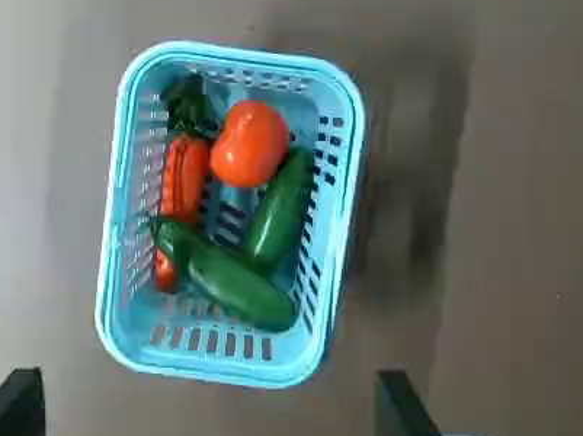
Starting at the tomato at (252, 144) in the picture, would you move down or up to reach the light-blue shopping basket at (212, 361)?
down
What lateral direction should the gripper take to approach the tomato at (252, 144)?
right
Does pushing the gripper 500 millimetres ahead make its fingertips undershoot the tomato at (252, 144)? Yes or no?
no
